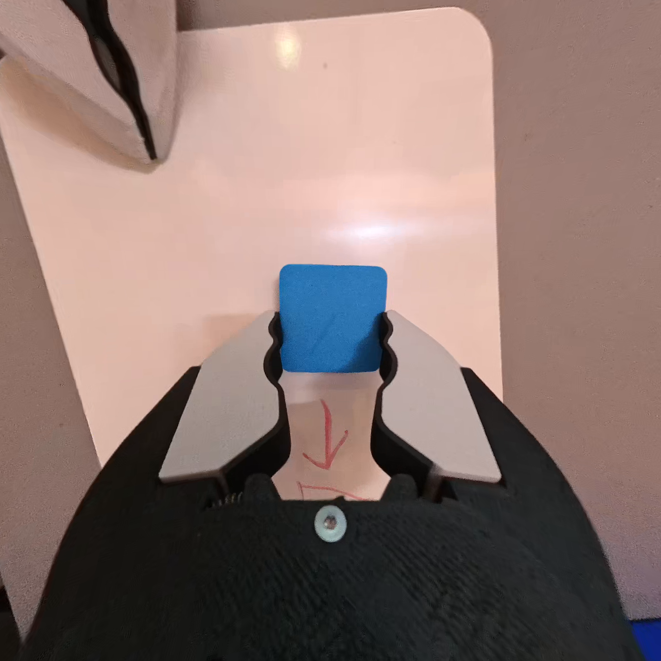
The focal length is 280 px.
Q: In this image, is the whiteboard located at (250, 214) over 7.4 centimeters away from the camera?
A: Yes.
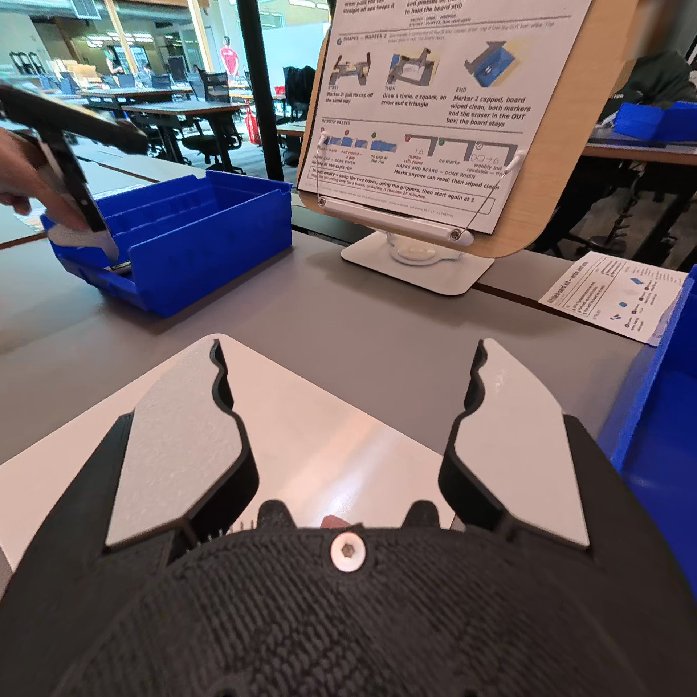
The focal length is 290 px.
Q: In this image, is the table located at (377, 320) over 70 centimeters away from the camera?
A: No.
